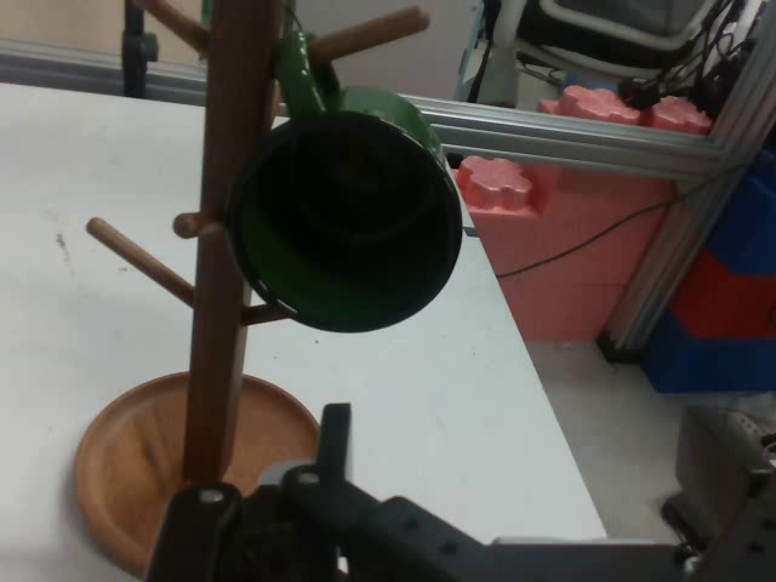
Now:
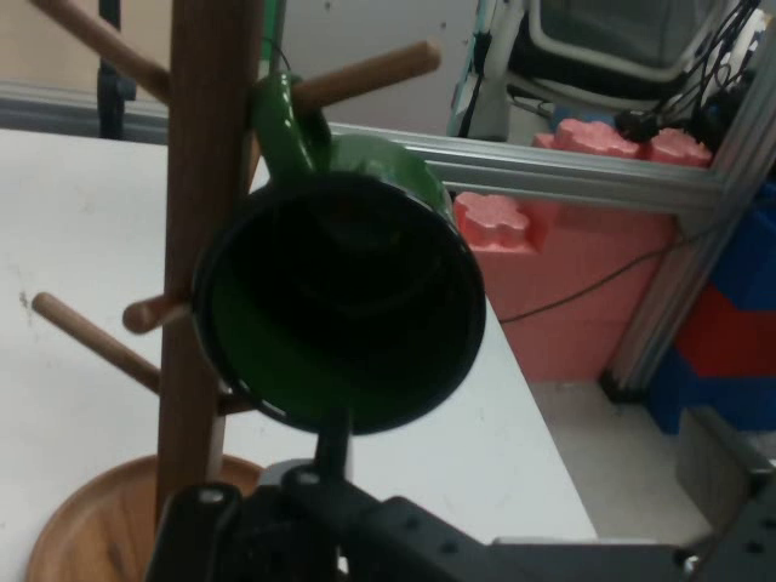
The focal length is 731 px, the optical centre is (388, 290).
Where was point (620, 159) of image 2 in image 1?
[621, 125]
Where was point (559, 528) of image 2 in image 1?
[538, 447]
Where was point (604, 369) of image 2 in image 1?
[602, 330]
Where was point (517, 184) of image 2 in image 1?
[520, 148]
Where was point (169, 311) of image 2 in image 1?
[206, 224]
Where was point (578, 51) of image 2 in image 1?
[587, 19]
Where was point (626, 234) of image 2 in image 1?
[625, 199]
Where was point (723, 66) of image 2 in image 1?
[725, 35]
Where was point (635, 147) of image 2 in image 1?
[637, 113]
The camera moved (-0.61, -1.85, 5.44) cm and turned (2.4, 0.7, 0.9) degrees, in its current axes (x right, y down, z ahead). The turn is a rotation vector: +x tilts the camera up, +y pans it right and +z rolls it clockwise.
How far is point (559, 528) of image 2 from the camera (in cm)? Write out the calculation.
Match in image 1: (538, 447)
Lens distortion: small
Without the rotation = (538, 447) rotated by (-2.4, -0.7, -0.9) degrees = (533, 477)
Parallax in y = 477 - 528 = -51 px
Pixels from centre = 477 - 290 = 187 px
Depth = (focal length · move down - pixels from centre · move ahead) / parallax = (731 · (-1.85) - 187 · 5.44) / (-51) = (-1352.35 - 1017.28) / (-51) = -2369.63 / (-51) = 46.5 cm
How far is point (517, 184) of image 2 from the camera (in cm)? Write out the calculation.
Match in image 1: (520, 148)
Lens distortion: small
Without the rotation = (520, 148) rotated by (-2.4, -0.7, -0.9) degrees = (508, 178)
Parallax in x = 508 - 517 = -9 px, too small to triangulate
Depth by eye ≈ 109.6 cm
